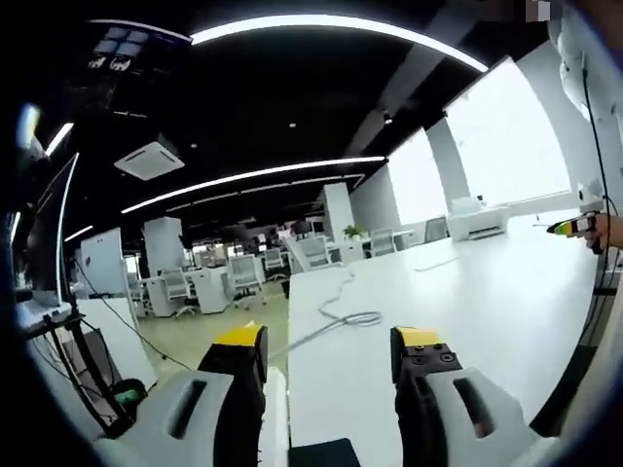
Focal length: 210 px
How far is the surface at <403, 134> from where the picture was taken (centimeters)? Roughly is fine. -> 364 centimeters
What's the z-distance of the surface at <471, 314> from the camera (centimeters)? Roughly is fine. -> 25 centimeters
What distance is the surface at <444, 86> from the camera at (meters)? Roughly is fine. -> 2.03 meters
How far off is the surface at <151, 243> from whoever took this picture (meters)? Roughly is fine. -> 4.03 meters
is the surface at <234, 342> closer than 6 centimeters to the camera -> no
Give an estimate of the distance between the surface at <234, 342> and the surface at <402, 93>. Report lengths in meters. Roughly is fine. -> 3.23 meters
